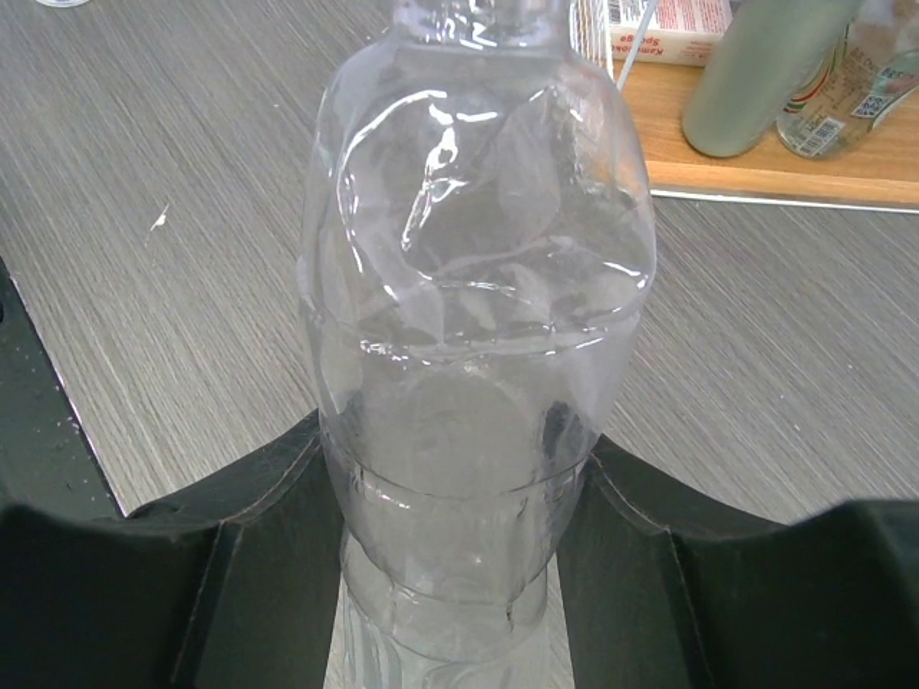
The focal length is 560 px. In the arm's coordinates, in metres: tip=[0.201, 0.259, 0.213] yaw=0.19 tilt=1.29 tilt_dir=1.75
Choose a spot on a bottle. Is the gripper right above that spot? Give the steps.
Bottle: at (777, 42)
Where the gripper would land: (438, 510)
Offset right in the image ≈ 0.193 m
Offset up in the image ≈ 0.258 m
Image right, in the arm's axes = (cos(yaw), sin(yaw)) = (cos(0.19), sin(0.19)) = (0.982, 0.189)
Image up, in the arm's axes = (-sin(yaw), cos(yaw)) = (-0.189, 0.982)
Move = offset right × image right + offset up × image up = 0.193 × (0.982, 0.189) + 0.258 × (-0.189, 0.982) = (0.141, 0.290) m
Target = tip + move = (0.201, 0.259) + (0.141, 0.290) = (0.342, 0.549) m
Distance to move = √(0.141² + 0.290²) = 0.322 m
Lined up (within 0.02 m)? 0.322 ≥ 0.02, so no
